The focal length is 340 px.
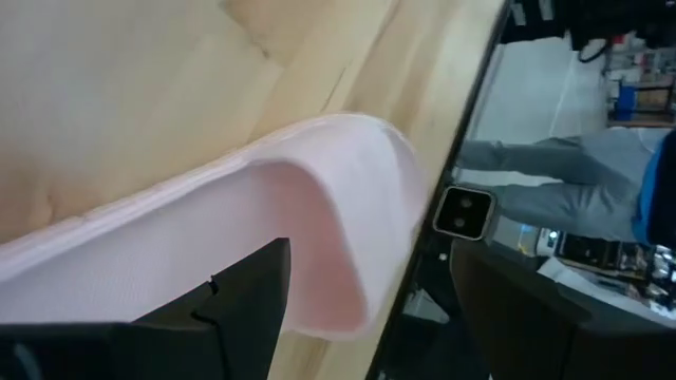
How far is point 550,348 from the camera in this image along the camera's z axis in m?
0.06

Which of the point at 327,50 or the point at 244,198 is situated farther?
the point at 327,50

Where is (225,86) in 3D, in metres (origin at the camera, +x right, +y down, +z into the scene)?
(-0.054, -0.050, 0.159)

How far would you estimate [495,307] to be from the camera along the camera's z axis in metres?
0.08

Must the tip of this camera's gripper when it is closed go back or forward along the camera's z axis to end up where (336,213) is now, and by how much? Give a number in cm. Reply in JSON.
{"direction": "forward", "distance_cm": 2.8}

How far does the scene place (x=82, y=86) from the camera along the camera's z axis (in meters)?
0.12

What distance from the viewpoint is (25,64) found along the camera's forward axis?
110mm

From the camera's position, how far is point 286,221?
15.1cm

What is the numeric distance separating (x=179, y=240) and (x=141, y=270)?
0.02m

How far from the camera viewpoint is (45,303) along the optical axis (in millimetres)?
107

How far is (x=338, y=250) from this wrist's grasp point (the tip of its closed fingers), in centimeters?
3.6

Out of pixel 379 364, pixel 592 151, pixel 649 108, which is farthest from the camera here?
pixel 649 108

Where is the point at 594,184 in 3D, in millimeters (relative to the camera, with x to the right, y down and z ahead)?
(848, -33, 1135)

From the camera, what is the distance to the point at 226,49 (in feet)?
0.51

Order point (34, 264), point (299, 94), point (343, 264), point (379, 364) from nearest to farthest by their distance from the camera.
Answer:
point (34, 264) → point (343, 264) → point (299, 94) → point (379, 364)

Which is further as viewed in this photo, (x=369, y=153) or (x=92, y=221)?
(x=369, y=153)

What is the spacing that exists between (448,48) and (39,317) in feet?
1.03

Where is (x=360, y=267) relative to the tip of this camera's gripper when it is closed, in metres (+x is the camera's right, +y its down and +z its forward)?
(-0.002, 0.012, 0.037)

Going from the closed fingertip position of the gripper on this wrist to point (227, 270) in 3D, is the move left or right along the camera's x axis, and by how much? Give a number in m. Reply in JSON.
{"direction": "left", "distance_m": 0.037}

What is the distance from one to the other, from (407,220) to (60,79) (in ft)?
0.56

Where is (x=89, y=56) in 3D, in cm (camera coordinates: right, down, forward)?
(-9.0, -4.9, 12.1)

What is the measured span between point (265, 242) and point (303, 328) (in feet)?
0.17

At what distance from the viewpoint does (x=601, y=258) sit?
3.01m

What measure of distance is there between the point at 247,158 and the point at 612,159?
1320 millimetres

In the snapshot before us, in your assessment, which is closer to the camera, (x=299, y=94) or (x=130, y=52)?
(x=130, y=52)

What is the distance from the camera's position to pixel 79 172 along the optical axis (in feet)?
0.41

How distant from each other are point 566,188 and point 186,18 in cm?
138.6
